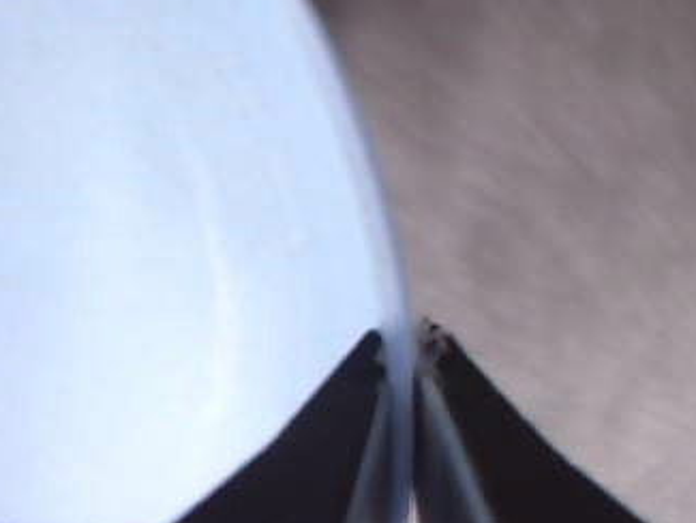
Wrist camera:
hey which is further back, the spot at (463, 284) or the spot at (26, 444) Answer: The spot at (463, 284)
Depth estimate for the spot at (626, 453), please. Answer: Approximately 10 inches
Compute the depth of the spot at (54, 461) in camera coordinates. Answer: Approximately 7 inches
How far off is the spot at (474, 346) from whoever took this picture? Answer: Approximately 11 inches
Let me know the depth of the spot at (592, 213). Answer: Approximately 10 inches
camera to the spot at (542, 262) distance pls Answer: Approximately 10 inches
